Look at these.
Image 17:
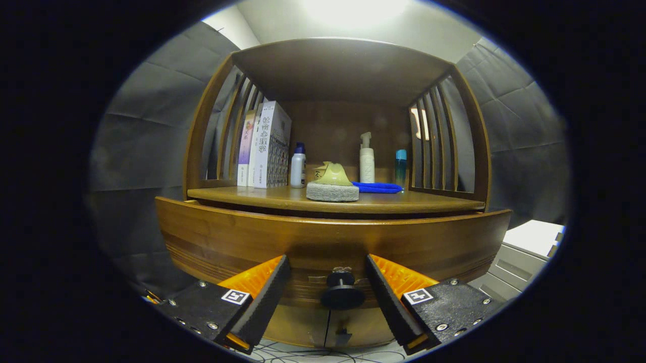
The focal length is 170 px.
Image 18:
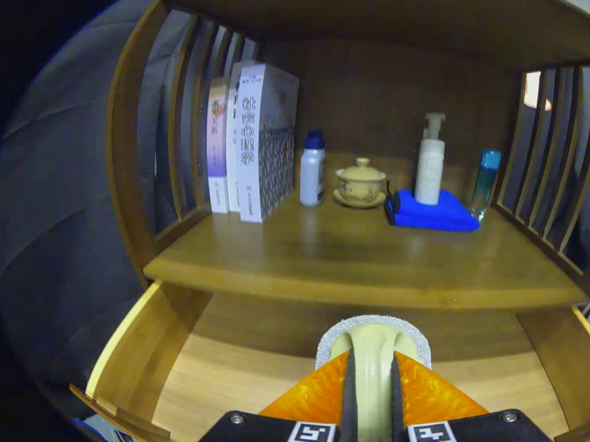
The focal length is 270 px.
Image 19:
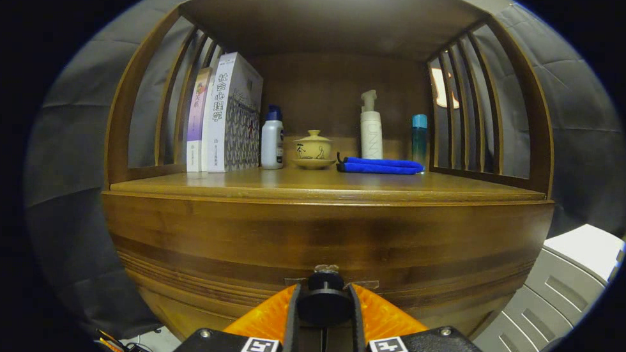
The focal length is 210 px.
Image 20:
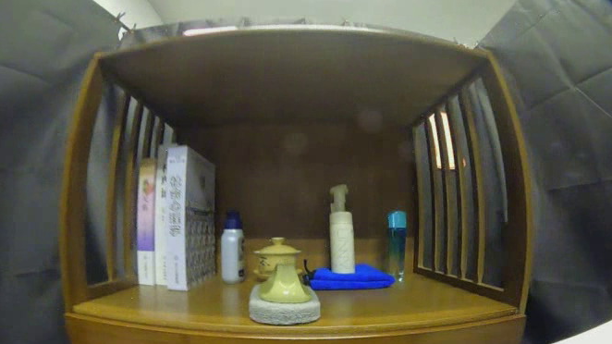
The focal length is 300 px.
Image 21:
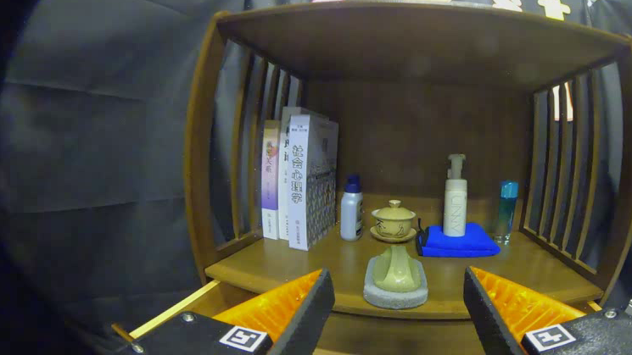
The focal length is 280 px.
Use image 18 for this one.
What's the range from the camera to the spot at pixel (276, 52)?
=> Roughly 0.439 m.
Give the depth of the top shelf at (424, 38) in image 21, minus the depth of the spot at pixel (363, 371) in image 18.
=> 0.191 m.
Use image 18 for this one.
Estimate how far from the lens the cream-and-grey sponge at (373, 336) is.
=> Roughly 0.137 m.
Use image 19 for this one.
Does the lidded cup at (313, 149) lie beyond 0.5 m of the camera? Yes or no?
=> No.
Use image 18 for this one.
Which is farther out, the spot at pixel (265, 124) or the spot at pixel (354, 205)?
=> The spot at pixel (354, 205).
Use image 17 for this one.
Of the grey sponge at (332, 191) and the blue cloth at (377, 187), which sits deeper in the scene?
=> The blue cloth.
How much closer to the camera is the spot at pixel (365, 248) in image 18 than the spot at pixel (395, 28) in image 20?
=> 1.211 m.
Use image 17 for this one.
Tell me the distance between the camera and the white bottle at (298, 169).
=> Roughly 0.425 m.
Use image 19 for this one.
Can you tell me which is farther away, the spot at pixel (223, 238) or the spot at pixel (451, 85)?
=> The spot at pixel (451, 85).
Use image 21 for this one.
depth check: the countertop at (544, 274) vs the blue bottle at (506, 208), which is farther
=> The blue bottle.
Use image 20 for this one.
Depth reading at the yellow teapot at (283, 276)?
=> Roughly 0.290 m.
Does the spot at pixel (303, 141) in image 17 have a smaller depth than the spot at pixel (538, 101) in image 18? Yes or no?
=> No.
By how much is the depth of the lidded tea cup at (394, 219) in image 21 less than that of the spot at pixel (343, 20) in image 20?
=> 1.044 m.
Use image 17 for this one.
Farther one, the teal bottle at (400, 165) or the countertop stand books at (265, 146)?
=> The teal bottle.
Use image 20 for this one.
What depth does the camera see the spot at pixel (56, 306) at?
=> Roughly 0.587 m.
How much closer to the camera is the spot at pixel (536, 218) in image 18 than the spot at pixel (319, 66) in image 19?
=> 0.173 m.
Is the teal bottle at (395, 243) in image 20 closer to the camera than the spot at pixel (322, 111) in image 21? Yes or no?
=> Yes.
